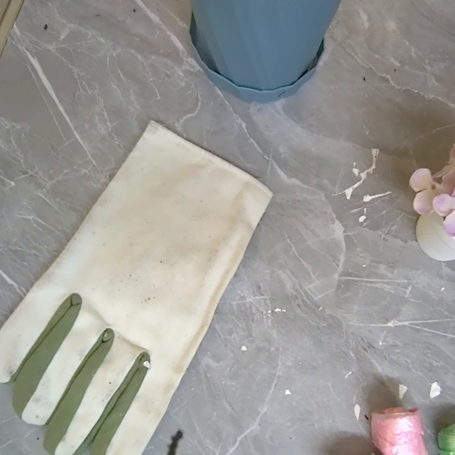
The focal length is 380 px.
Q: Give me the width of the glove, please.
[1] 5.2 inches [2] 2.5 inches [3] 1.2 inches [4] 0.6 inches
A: 1
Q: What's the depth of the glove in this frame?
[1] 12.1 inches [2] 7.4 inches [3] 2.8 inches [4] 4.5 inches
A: 1
